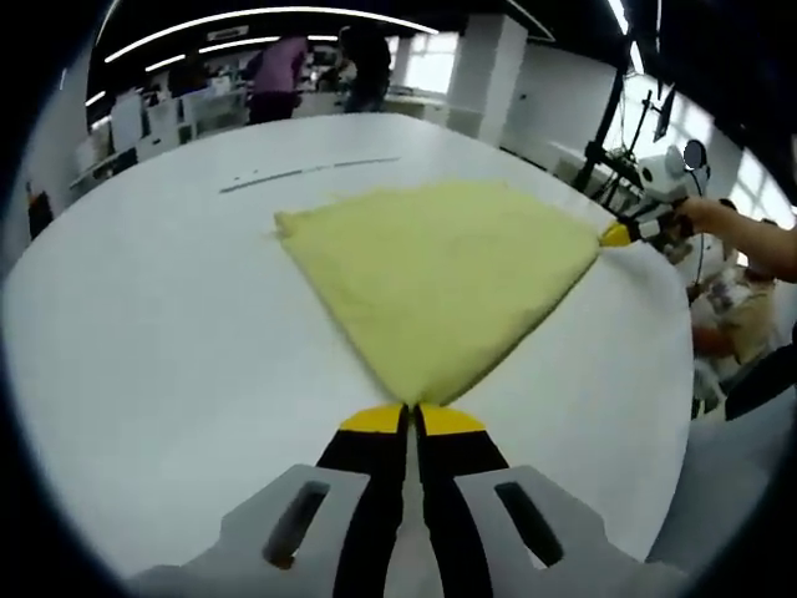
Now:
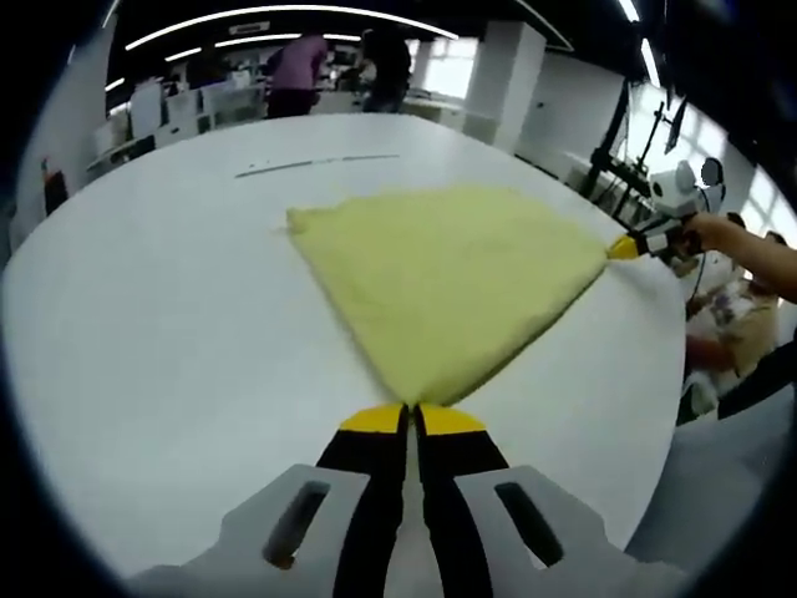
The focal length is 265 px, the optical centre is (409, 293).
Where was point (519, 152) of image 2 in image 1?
[504, 144]
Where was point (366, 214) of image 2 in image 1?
[364, 226]
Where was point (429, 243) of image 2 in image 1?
[436, 257]
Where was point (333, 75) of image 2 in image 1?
[313, 76]
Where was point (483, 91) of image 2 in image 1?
[466, 85]
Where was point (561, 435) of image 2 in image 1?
[587, 454]
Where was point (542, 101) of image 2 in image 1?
[524, 93]
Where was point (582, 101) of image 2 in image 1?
[565, 91]
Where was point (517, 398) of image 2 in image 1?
[545, 423]
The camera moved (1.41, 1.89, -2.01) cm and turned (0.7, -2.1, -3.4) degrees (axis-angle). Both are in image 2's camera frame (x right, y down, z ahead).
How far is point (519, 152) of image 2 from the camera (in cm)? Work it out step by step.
Match in image 1: (504, 144)
Lens distortion: too large to triangulate
Estimated depth ≈ 425.1 cm
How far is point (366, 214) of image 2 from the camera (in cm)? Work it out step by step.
Match in image 1: (364, 226)
Lens distortion: small
With the camera's turn undone = (364, 226) rotated by (-0.7, 2.1, 3.4) degrees = (378, 228)
Shift in y = 228 − 214 = 14 px
Pixels from centre = 228 − 293 = -65 px
Depth = (focal length × move down − pixels from centre × move ahead) ÷ shift = (265 × 1.89 − (-65) × (-2.01)) ÷ 14 = (500.85 − 130.65) ÷ 14 = 370.2 ÷ 14 = 26.4 cm
